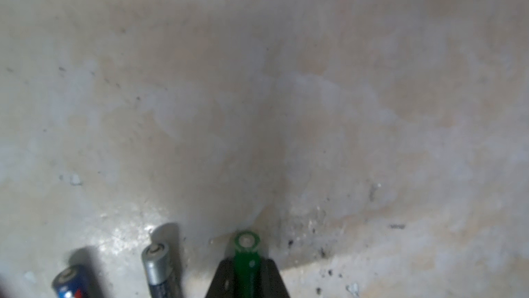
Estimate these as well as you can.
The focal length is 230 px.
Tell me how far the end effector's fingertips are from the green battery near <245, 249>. 1.7 cm
